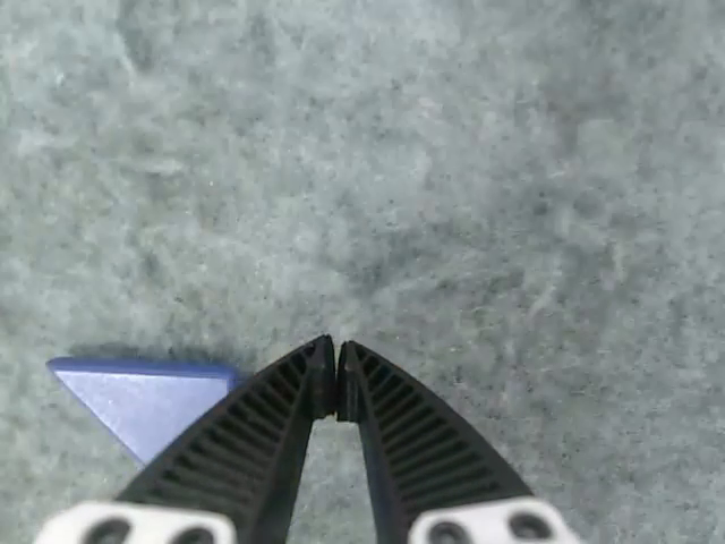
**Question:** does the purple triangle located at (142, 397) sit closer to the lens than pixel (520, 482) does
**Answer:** No.

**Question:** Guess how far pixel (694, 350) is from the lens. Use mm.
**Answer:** Depth: 161 mm.

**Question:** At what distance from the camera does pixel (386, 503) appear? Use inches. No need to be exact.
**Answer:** I'd estimate 3 in.

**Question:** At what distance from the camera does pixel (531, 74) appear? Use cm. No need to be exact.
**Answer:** Depth: 15 cm.

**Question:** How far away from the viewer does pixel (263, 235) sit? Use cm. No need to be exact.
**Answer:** Roughly 14 cm from the viewpoint.

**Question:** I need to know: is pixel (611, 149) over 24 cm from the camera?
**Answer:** No.

